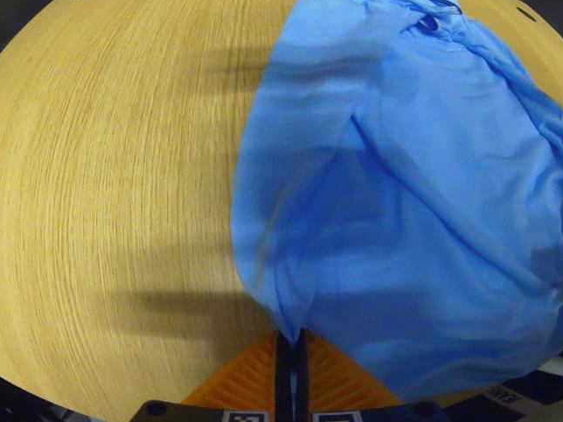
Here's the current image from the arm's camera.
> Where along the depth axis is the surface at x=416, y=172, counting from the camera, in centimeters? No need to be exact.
16 centimeters
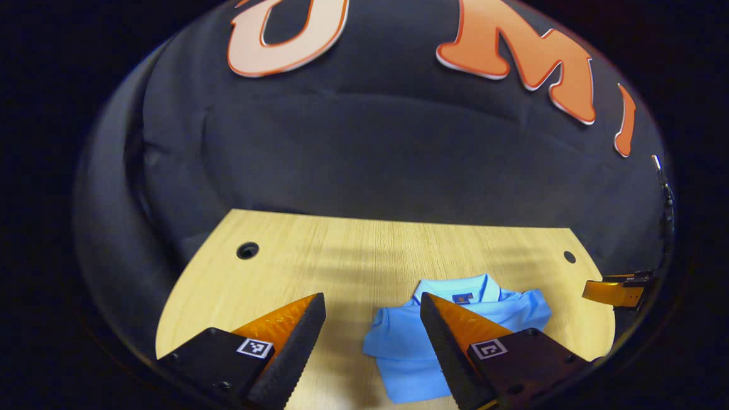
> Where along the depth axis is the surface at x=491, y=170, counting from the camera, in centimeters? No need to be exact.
33 centimeters
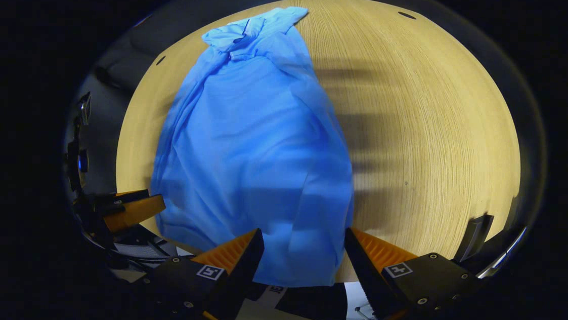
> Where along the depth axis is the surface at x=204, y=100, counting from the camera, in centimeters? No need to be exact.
19 centimeters
